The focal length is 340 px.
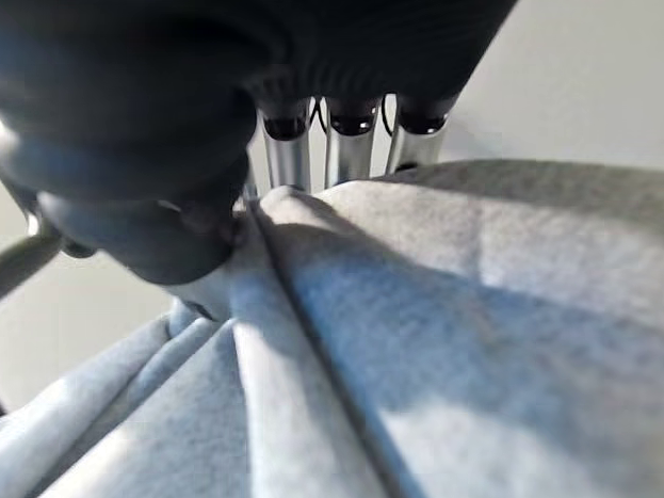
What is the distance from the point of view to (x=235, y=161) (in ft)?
0.22

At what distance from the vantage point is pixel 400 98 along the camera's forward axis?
0.10 metres

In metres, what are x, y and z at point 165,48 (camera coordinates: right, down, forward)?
(-0.022, -0.026, 0.045)

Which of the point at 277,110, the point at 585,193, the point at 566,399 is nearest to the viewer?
the point at 566,399

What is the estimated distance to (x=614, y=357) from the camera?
0.05m

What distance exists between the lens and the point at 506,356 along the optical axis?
5.6 centimetres

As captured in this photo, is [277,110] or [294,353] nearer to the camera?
[294,353]

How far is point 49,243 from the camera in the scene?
4.72 inches

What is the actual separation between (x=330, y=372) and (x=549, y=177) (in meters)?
0.06

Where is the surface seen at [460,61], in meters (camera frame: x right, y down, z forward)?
(0.027, -0.039, 0.074)

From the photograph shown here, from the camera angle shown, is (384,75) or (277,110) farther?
(277,110)

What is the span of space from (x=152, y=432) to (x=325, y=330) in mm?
45

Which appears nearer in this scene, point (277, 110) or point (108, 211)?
point (108, 211)

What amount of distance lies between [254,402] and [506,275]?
5.5 cm

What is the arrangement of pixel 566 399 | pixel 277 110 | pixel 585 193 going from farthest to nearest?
pixel 277 110 → pixel 585 193 → pixel 566 399

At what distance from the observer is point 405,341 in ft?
0.20

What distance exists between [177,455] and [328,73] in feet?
0.28

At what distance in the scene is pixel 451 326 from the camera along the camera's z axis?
0.202 feet

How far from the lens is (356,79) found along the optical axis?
75 mm

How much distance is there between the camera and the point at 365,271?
0.245ft

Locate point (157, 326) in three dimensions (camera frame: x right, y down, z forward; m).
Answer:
(-0.055, 0.024, 0.102)

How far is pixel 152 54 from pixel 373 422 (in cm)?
6.4

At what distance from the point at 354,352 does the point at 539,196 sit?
0.170 ft
